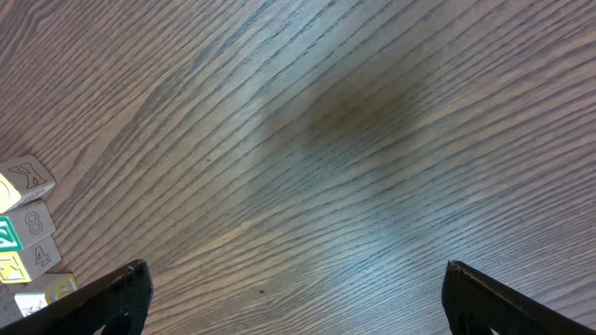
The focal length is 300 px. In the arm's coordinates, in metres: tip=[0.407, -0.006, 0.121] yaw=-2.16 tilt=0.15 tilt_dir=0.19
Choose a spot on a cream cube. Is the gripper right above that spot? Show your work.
Cream cube: pixel (28, 180)
Spot straight below the gripper: (314, 157)
Gap right in the image ≈ -0.220 m
Gap up in the image ≈ -0.023 m
Image right, in the arm's axes = (cos(yaw), sin(yaw)) = (cos(-2.16), sin(-2.16)) = (-0.556, -0.831)
Image up, in the arm's axes = (-sin(yaw), cos(yaw)) = (0.831, -0.556)
Move = gap right × image right + gap up × image up = -0.220 × (-0.556, -0.831) + (-0.023) × (0.831, -0.556) = (0.103, 0.196) m
Target = tip + move = (0.407, -0.006) + (0.103, 0.196) = (0.510, 0.190) m
Distance to move = √(0.103² + 0.196²) = 0.221 m
Lined up (within 0.02 m)? 0.221 ≥ 0.02, so no
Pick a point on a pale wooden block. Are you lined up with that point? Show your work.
Pale wooden block: pixel (25, 264)
Spot straight below the gripper: (314, 157)
Gap right in the image ≈ -0.233 m
Gap up in the image ≈ -0.093 m
Image right, in the arm's axes = (cos(yaw), sin(yaw)) = (cos(-2.16), sin(-2.16)) = (-0.556, -0.831)
Image up, in the arm's axes = (-sin(yaw), cos(yaw)) = (0.831, -0.556)
Move = gap right × image right + gap up × image up = -0.233 × (-0.556, -0.831) + (-0.093) × (0.831, -0.556) = (0.052, 0.245) m
Target = tip + move = (0.407, -0.006) + (0.052, 0.245) = (0.459, 0.239) m
Distance to move = √(0.052² + 0.245²) = 0.250 m
Lined up (within 0.02 m)? 0.250 ≥ 0.02, so no
